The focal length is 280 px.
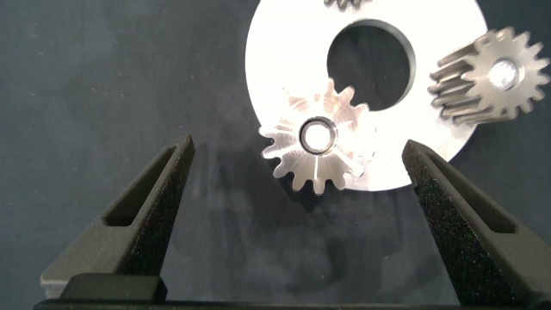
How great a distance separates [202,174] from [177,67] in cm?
5.9

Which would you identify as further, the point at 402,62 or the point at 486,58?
the point at 402,62

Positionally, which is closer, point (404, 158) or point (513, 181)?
point (404, 158)

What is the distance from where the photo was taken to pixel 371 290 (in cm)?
15.9

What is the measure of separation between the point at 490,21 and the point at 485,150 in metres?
0.08

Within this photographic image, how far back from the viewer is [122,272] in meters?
0.07

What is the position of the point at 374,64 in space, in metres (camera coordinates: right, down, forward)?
(0.057, -0.052, 0.160)

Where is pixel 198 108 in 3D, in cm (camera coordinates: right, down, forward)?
(-4.1, -2.5, 15.0)

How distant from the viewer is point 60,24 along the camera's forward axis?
0.14 meters

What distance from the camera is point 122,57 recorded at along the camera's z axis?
146mm

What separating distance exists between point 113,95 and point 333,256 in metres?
0.15

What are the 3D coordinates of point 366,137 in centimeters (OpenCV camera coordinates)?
(3.7, -0.7, 11.4)

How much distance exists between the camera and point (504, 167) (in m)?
0.17

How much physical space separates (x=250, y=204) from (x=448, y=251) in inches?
3.72

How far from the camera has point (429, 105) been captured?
0.16m

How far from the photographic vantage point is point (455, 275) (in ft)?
0.28

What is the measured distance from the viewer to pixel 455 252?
87 millimetres

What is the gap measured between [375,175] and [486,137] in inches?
2.92

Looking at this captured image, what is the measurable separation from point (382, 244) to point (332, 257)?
0.098 feet

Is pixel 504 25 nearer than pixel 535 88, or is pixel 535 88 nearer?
pixel 535 88

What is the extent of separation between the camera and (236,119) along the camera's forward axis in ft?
0.50
